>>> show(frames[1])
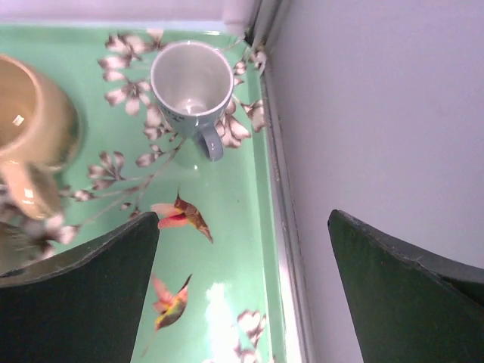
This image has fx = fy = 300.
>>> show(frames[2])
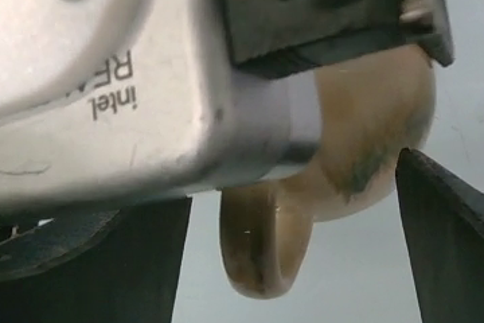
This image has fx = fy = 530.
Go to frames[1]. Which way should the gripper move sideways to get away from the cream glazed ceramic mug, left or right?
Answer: right
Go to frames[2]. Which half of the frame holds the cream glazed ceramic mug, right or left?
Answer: right
